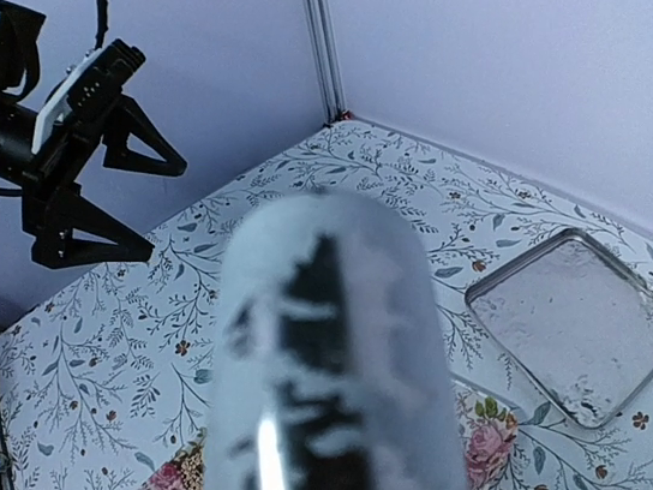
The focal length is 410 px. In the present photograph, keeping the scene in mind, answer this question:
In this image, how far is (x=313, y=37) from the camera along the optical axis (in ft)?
2.221

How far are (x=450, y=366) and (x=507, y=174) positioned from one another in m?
0.312

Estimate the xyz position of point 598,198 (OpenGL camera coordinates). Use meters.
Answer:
(0.357, 0.060, -0.454)

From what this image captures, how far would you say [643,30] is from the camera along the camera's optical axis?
29.8 centimetres

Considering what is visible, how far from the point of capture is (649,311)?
31.8cm

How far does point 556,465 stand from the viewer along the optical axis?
247mm

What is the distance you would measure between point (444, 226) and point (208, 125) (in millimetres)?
408

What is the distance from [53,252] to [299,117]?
0.581 meters

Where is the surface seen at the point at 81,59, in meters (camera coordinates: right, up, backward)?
(-0.335, 0.251, -0.449)

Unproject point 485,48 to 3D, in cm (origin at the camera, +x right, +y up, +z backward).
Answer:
(21.0, 25.8, -46.9)

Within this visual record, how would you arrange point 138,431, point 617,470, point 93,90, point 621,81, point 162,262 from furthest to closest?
point 162,262 > point 621,81 > point 138,431 > point 617,470 > point 93,90

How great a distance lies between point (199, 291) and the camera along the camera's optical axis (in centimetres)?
45.7

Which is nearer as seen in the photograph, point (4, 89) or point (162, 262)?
point (4, 89)

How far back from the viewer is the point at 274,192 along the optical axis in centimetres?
58.0

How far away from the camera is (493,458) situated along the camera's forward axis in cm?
26.2

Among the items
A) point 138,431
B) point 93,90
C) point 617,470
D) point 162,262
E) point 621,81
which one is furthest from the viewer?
point 162,262

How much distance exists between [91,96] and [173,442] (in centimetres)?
28.7

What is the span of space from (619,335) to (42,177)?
48.6 centimetres

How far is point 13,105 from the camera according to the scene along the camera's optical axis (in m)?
0.227

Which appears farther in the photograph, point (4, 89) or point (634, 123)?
point (634, 123)

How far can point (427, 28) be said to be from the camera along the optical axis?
0.519 m

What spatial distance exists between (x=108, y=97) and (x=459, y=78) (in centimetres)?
47.7

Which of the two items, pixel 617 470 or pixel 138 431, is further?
pixel 138 431
